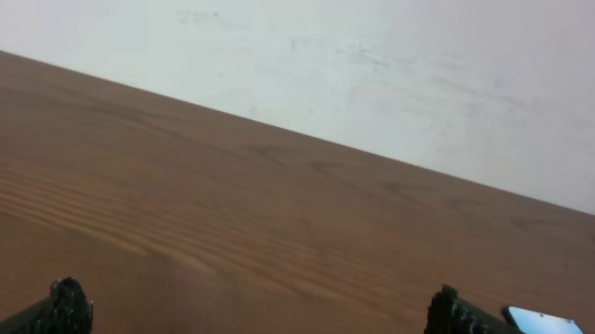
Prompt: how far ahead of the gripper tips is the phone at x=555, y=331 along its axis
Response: About 18.2 cm, forward only.

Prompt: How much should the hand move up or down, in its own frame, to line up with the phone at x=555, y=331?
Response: It's 20.9 cm down in the gripper's frame.

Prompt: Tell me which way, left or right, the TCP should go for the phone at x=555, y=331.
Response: Should be right.

